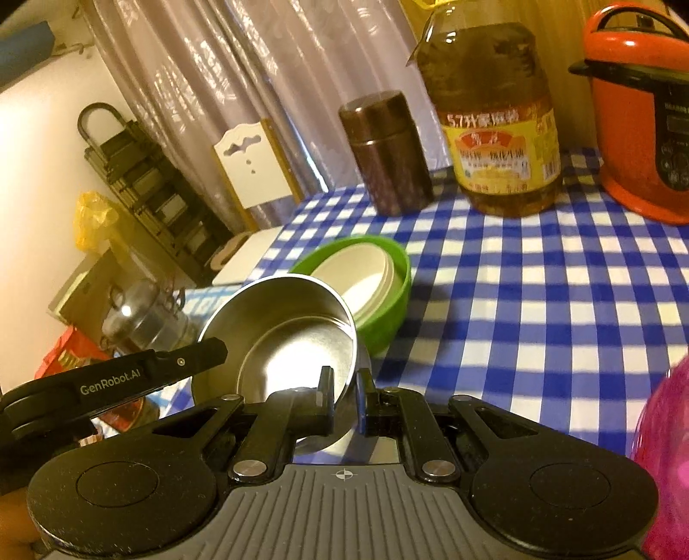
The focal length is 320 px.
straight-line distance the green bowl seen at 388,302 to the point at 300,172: 146 cm
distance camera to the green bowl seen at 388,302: 29 cm
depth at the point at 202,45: 114 cm
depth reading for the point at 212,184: 190 cm
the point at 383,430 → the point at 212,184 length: 215 cm
